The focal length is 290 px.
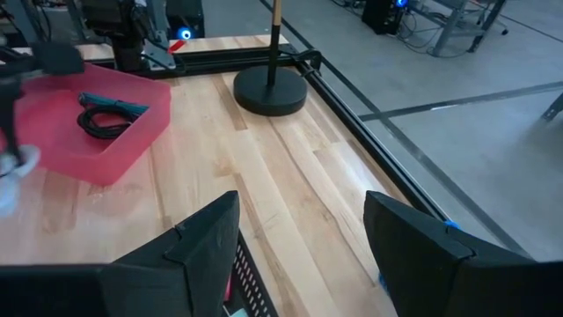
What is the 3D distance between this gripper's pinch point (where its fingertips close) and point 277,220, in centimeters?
29.6

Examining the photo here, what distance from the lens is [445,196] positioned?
165.6cm

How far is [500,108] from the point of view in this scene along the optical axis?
8.067 ft

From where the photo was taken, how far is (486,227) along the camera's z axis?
1532mm

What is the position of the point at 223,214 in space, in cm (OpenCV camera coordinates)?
(-1.7, 1.7, 8.5)

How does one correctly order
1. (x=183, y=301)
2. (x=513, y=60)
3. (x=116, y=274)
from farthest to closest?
(x=513, y=60) > (x=183, y=301) > (x=116, y=274)

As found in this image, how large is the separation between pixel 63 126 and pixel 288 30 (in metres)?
3.201

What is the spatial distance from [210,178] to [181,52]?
0.379m

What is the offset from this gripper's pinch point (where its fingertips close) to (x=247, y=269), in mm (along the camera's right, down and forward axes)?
(-45, 100, 192)

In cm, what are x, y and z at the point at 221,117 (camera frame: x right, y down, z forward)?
(-11.1, -7.4, 54.1)

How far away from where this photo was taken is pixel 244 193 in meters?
0.423

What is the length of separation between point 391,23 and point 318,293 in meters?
3.923

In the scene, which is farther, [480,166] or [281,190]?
[480,166]

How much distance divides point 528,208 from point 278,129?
1.887m

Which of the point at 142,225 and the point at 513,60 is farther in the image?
the point at 513,60

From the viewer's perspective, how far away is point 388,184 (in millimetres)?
466

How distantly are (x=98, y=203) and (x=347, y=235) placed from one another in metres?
0.339

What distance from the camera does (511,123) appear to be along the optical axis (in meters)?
2.303

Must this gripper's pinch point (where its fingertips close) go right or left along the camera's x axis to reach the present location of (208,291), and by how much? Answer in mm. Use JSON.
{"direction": "left", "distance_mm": 27}

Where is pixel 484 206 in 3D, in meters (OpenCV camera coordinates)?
(1.181, 0.287, 1.638)

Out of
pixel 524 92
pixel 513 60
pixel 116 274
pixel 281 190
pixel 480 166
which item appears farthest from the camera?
pixel 513 60

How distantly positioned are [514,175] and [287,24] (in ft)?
8.919

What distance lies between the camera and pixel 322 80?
653 mm

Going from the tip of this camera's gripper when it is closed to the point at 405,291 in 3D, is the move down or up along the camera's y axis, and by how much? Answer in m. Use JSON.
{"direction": "down", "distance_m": 0.019}

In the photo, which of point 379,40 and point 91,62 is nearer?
point 91,62

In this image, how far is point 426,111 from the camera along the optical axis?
2302 millimetres

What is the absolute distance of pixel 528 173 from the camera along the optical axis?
1891 millimetres
